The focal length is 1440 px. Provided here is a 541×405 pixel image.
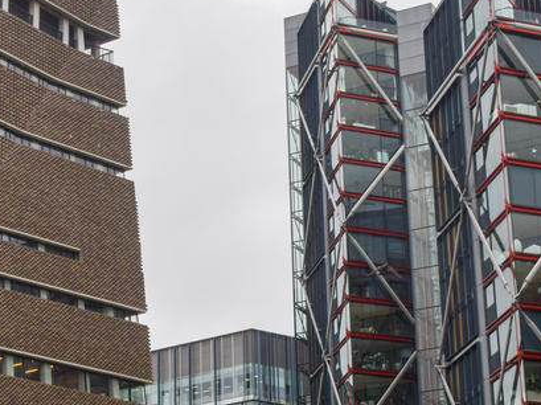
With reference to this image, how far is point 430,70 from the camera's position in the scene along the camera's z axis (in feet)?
244

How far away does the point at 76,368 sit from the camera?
69923mm

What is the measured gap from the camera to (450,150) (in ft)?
230

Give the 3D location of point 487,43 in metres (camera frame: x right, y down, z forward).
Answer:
(9.79, -7.20, 65.59)

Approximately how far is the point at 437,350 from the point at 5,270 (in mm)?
25237

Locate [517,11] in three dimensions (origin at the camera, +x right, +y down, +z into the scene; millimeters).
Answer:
(11361, -8788, 66768)

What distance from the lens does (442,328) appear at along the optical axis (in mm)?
70048

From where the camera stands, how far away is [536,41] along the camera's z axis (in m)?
65.7

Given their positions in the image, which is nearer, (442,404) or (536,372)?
(536,372)

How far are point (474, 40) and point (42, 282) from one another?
934 inches

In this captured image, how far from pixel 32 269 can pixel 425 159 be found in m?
22.8

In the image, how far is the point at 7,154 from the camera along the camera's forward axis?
71.1 metres

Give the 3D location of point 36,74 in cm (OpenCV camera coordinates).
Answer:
(-1256, -685, 7708)

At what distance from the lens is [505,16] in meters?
66.0

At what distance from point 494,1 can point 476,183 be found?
328 inches

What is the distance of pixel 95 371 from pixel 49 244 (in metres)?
6.77

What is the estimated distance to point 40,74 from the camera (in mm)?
77147

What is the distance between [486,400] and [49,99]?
28.5 m

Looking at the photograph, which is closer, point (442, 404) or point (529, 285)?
point (529, 285)

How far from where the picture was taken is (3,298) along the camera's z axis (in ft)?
220
